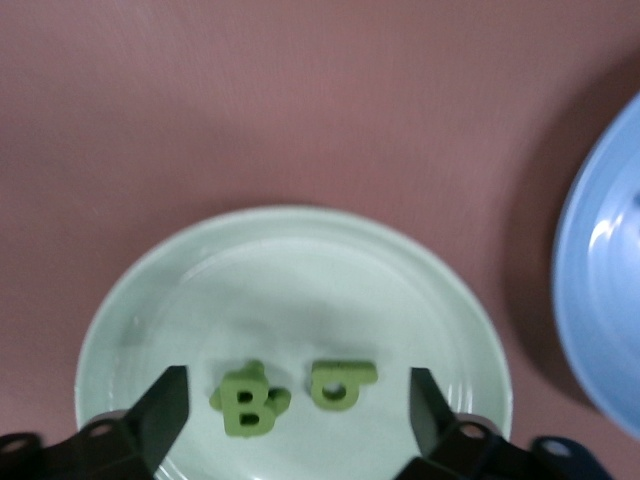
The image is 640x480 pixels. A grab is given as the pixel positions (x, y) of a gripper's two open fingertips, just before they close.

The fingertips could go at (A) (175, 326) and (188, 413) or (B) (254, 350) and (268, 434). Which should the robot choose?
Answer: B

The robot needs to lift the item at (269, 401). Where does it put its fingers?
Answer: [[192, 404], [326, 392]]

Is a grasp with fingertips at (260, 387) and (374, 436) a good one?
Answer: No

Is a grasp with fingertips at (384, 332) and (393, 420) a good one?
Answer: No

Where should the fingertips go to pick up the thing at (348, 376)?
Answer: [[343, 420], [345, 341]]

